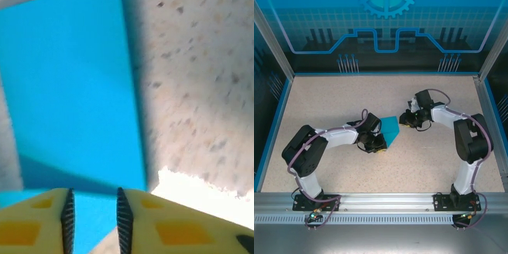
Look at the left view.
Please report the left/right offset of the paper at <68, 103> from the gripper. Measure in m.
Left 0.013 meters

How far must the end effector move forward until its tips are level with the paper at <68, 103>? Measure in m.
About 0.066 meters

